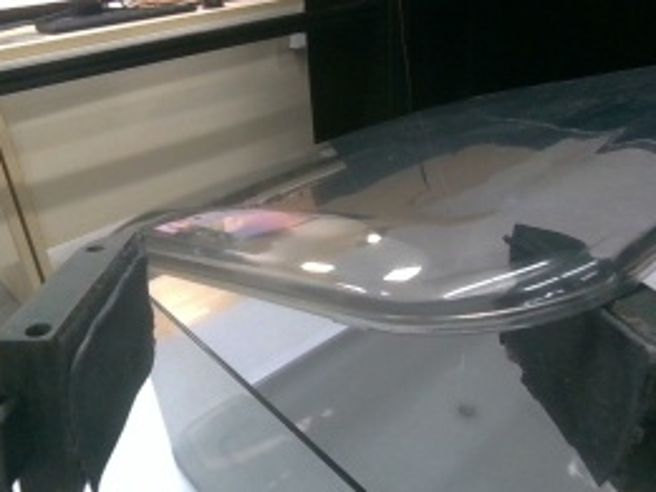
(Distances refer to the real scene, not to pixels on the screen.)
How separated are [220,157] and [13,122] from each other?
23.47 inches

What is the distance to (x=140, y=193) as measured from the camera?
1.473m

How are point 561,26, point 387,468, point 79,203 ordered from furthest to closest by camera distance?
point 79,203 > point 561,26 > point 387,468

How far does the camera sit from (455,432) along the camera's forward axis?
9.58 inches

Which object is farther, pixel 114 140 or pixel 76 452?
pixel 114 140

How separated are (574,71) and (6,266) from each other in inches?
55.10

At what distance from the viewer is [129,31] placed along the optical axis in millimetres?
1304

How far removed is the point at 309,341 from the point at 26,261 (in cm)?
124.4

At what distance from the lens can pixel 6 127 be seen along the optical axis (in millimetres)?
1167

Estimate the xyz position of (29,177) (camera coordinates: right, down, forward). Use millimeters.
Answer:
(-717, -163, 1242)

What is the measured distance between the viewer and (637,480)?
0.254ft

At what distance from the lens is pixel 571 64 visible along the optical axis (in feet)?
4.034

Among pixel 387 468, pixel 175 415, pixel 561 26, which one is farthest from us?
pixel 561 26

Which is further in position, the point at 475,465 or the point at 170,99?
the point at 170,99

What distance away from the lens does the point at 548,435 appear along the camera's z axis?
240 mm

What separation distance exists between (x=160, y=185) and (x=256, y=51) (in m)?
0.484

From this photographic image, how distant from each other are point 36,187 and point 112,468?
122.7cm

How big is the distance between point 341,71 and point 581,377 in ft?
4.425

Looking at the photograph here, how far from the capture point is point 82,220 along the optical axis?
1377 mm

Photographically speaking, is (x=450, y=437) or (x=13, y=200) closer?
(x=450, y=437)

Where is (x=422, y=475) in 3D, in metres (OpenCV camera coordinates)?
(0.037, 0.091, 0.225)

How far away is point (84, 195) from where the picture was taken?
1.358 metres

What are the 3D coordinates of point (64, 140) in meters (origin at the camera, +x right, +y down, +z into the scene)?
(-0.644, -0.259, 1.271)
